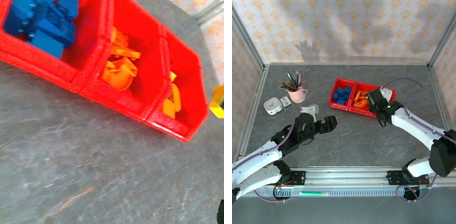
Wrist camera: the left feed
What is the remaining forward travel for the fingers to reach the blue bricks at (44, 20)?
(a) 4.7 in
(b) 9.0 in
(b)
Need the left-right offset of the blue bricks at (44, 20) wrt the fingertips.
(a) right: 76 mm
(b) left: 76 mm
(b)
